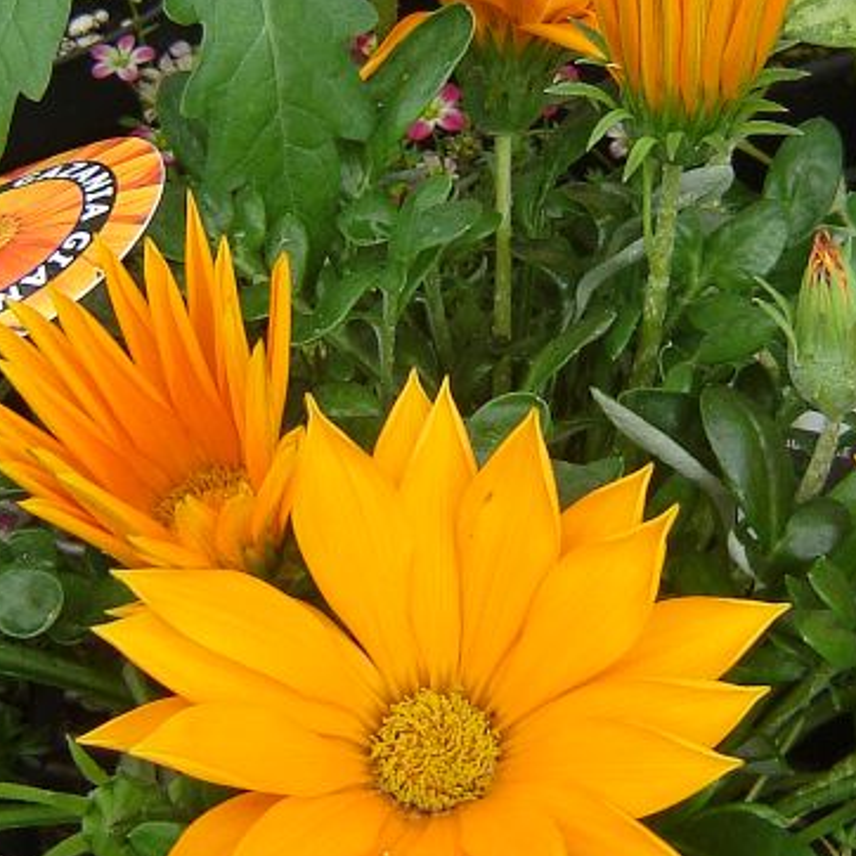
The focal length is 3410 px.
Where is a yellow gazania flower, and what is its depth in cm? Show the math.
Position in the image: (433, 696)
Edges: (95, 746), (776, 606)
Size in the image = sqrt((776 - 95)**2 + (746 - 606)**2) = 695 px
Actual size ~ 9.3 cm
Depth = focal length * actual size / size in the image = 3410 * 9.3 / 695 = 45.6 cm
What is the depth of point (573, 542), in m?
0.465
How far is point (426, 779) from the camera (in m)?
0.457
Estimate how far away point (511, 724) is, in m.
0.467
